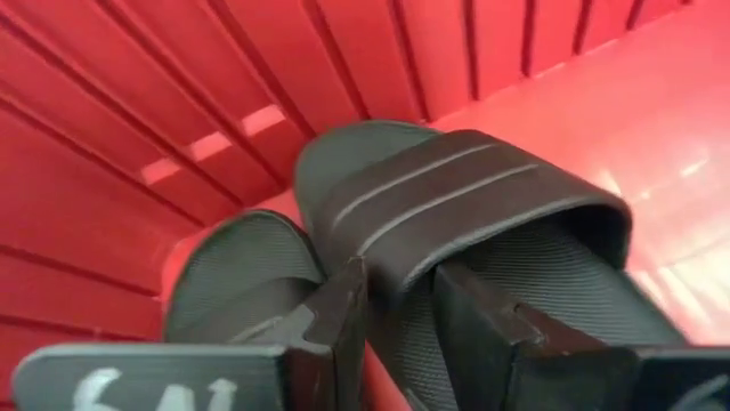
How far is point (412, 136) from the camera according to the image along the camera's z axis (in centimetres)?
18.5

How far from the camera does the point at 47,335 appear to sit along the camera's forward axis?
6.34 inches

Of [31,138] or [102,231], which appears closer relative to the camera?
[31,138]

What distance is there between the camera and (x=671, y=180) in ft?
0.557

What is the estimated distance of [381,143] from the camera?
18.6 centimetres

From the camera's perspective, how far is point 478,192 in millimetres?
112

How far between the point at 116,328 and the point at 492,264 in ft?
0.631

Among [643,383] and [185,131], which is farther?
[185,131]

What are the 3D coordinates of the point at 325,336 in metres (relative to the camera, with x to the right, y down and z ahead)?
(-0.007, 0.021, 0.061)

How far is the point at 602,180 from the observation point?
0.587 feet

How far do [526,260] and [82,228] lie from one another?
0.211 metres

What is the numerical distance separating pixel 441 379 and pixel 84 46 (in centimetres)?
17.4

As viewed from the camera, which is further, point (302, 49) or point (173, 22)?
point (302, 49)

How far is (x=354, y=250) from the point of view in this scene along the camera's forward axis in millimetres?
115

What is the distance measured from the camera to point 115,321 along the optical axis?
194 millimetres

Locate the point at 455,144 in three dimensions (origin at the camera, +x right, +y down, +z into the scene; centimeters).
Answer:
(3.3, -2.4, 13.7)

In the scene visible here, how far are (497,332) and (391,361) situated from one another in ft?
0.207
